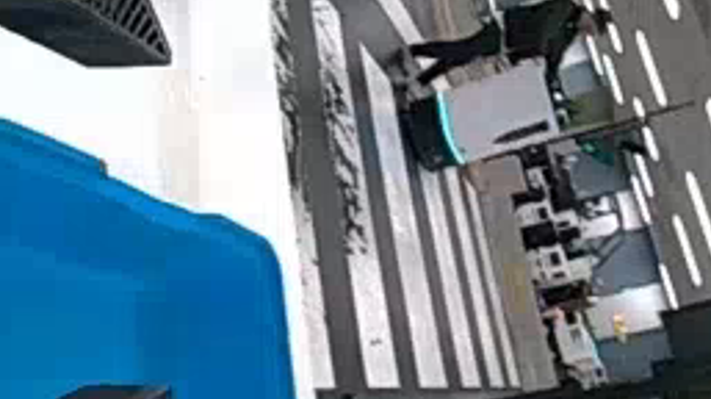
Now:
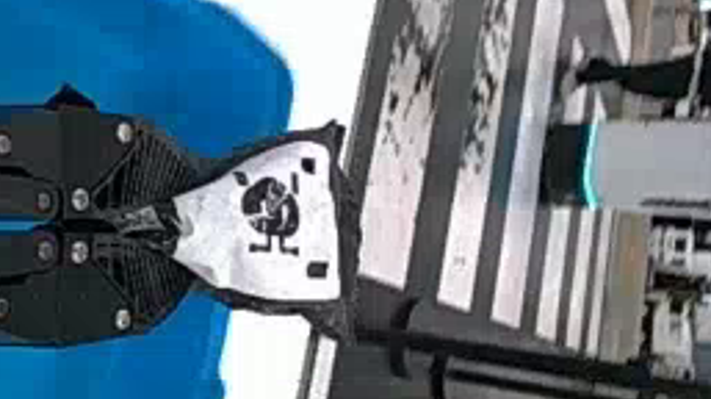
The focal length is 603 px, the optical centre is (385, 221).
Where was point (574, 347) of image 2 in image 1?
[499, 386]
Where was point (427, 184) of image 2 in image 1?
[324, 280]
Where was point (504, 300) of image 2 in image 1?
[426, 365]
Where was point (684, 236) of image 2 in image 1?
[555, 251]
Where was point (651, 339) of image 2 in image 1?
[560, 353]
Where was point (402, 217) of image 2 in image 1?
[313, 319]
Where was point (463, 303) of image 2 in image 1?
[392, 382]
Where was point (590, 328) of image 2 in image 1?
[507, 363]
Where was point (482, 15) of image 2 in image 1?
[325, 111]
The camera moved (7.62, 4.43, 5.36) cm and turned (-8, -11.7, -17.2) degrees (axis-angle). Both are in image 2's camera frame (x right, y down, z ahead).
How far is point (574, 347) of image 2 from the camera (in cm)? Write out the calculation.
Match in image 1: (499, 386)
Lens distortion: small
Without the rotation = (499, 386) rotated by (8, 11.7, 17.2) degrees = (582, 351)
Disparity in x = 582 − 574 = 8 px, too small to triangulate
Depth ≈ 513.0 cm
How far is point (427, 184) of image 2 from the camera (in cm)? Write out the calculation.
Match in image 1: (324, 280)
Lens distortion: small
Without the rotation = (324, 280) rotated by (8, 11.7, 17.2) degrees = (444, 194)
Disparity in x = 444 − 427 = 17 px
Pixels from centre = 444 − 385 = 59 px
Depth = (focal length × move right − pixels from centre × move ahead) / disparity = (603 × 7.62 − 59 × 5.36) / 17 = (4594.86 − 316.24) / 17 = 4278.62 / 17 = 251.7 cm
